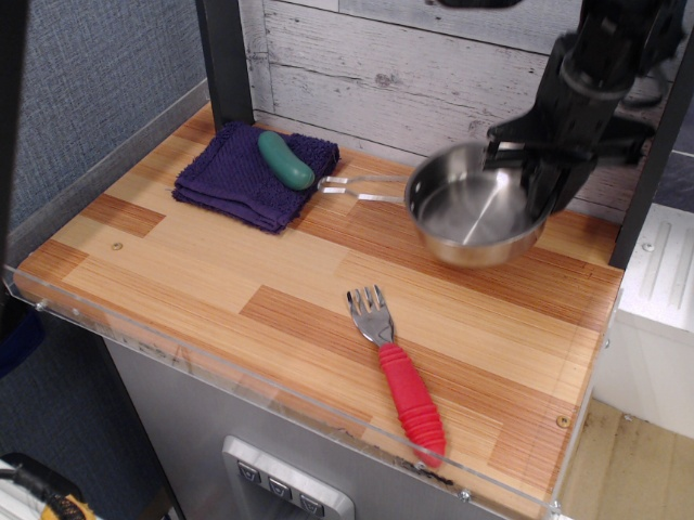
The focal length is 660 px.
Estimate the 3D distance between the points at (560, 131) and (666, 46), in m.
0.071
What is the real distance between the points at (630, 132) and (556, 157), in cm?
4.5
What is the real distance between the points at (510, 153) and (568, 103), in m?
0.052
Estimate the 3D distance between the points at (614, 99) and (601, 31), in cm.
3.8
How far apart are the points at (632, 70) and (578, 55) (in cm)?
2.9
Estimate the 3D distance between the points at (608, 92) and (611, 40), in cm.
2.9
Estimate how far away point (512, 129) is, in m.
0.401
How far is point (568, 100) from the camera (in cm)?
37.3
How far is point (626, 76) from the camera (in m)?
0.359
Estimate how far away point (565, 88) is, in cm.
37.7
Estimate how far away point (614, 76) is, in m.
0.349
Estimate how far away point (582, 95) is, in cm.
35.9
